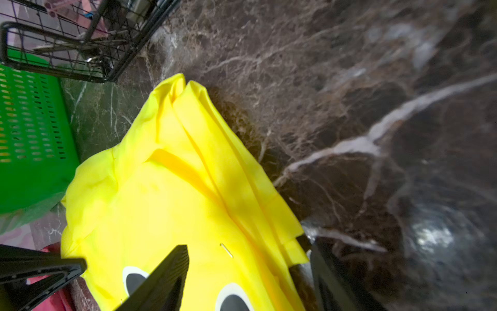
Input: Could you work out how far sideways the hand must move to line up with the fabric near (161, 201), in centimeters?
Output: left 6.7 cm
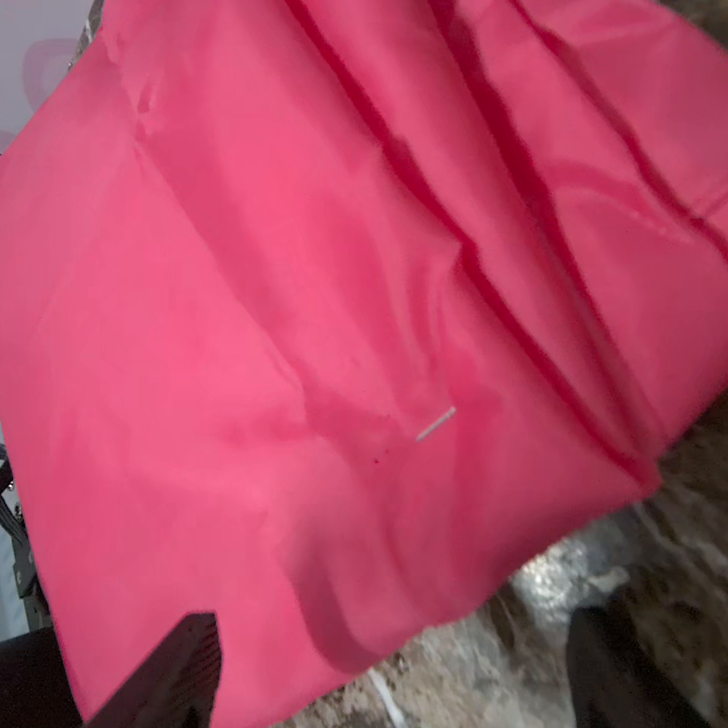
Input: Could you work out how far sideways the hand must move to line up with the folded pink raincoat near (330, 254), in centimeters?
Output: left 1.2 cm
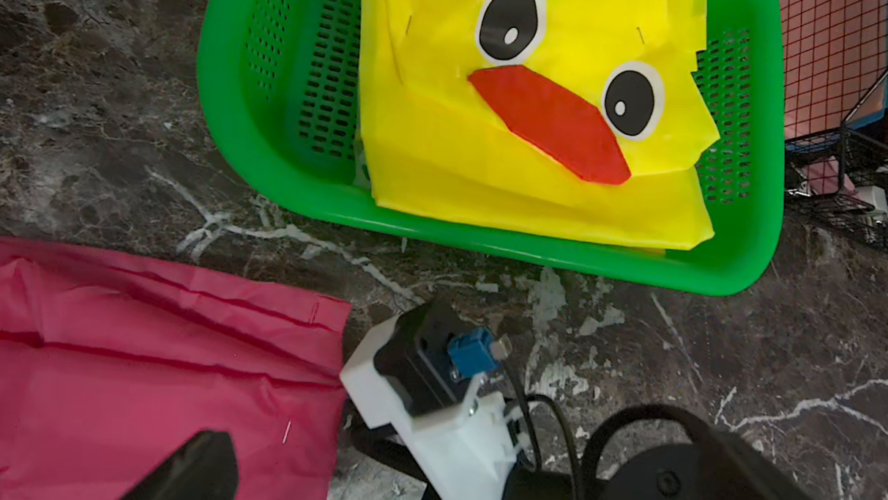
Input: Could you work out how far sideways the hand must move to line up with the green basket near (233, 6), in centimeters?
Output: left 10.7 cm
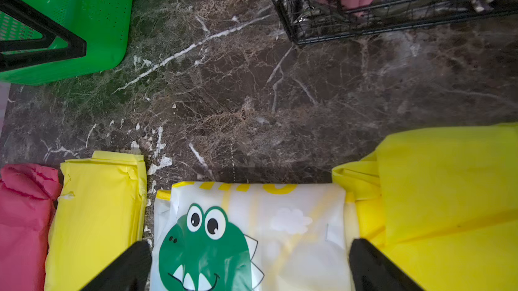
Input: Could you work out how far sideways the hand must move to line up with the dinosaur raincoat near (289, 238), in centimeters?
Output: right 3.3 cm
